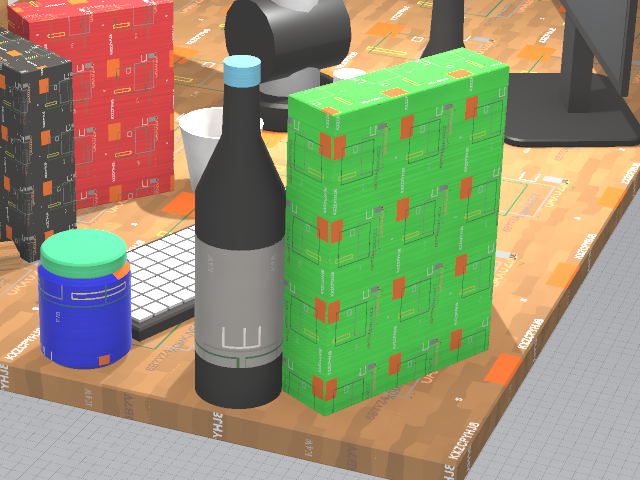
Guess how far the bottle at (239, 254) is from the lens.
1.57 m
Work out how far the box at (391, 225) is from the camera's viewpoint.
1.59 m
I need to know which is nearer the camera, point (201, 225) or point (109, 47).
point (201, 225)
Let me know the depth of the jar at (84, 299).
1.65 m
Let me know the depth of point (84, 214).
1.98 m
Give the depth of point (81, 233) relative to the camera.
1.69 m
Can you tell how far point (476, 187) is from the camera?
1.65 m
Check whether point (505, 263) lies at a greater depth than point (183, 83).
no
